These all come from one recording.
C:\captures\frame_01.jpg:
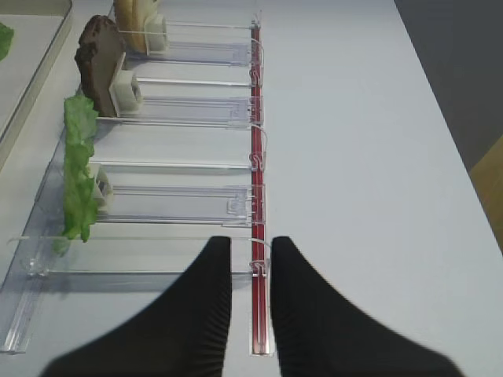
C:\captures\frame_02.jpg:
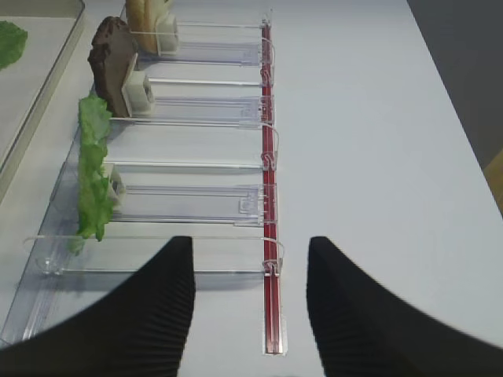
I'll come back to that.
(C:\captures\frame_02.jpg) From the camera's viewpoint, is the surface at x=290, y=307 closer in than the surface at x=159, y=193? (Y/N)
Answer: Y
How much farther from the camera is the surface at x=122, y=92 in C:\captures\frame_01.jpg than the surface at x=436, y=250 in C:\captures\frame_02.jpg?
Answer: 1.9 inches
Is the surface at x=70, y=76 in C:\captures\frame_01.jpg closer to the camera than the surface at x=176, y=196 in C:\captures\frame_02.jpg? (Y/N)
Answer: N
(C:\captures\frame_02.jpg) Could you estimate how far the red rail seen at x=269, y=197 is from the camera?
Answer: around 13.4 inches
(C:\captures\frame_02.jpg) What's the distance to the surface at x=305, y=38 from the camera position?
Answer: around 19.2 inches
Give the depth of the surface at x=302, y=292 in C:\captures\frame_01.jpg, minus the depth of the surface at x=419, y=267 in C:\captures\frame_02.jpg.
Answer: -8.7 inches
